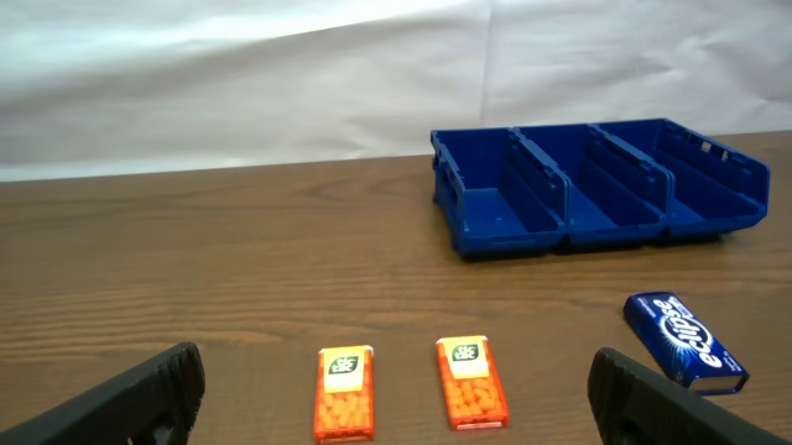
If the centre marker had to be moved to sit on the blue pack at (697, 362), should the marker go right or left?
right
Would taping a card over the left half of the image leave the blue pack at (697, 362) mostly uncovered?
yes
